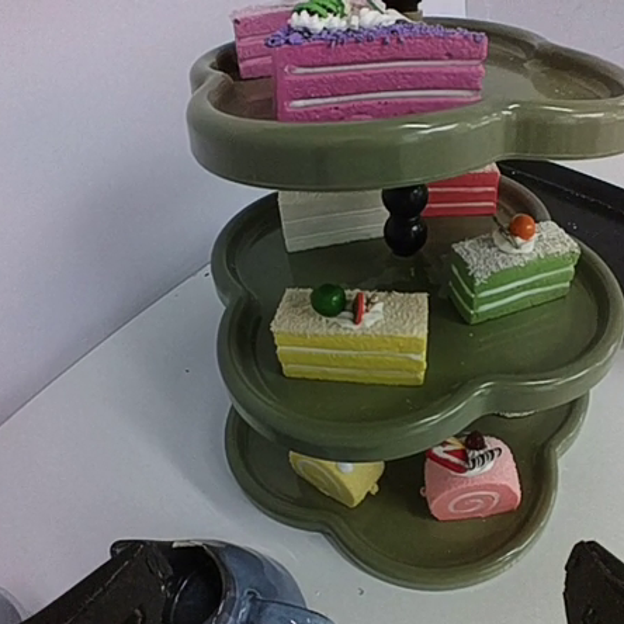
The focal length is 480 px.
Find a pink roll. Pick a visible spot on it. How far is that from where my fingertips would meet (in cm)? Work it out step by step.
Where the fingertips would meet: at (365, 577), depth ~ 9.3 cm
Pink roll: at (472, 479), depth ~ 26.4 cm
Forward = object depth - fingertip depth = 26.4 - 9.3 = 17.1 cm
Right of the fingertips ~ 6.2 cm
Down from the fingertips ~ 3.4 cm
Total distance = sqrt(forward**2 + right**2 + down**2) = sqrt(17.1**2 + 6.2**2 + 3.4**2) = 18.5 cm
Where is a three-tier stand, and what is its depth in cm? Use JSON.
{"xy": [423, 141], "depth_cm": 11.8}
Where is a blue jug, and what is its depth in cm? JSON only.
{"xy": [229, 612], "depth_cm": 19.5}
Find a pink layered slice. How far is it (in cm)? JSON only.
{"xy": [374, 72], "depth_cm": 13.8}
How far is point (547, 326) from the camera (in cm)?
23.0
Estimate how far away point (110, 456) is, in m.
0.357
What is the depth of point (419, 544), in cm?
28.0
